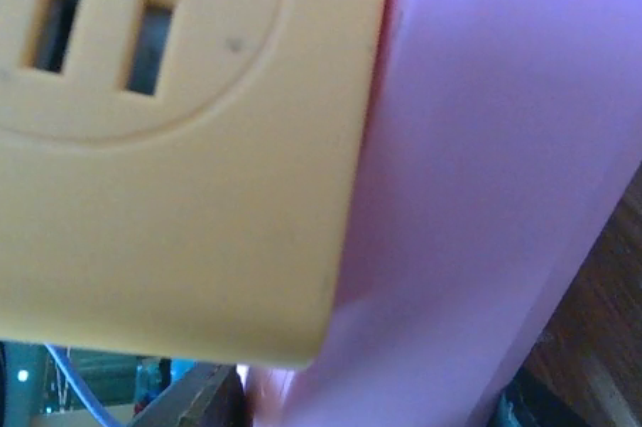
Prompt: What's the sideways correction so the jaws line up with the pink socket located at column 502, row 172 (cm)?
Response: right 1.5

Prompt: To have my jaws aim straight at the pink socket located at column 502, row 172, which way in my camera view: up or down?
Response: up

Prompt: What distance separates the pink socket located at column 502, row 172 from the camera (cm)? Number only.
Response: 5.9

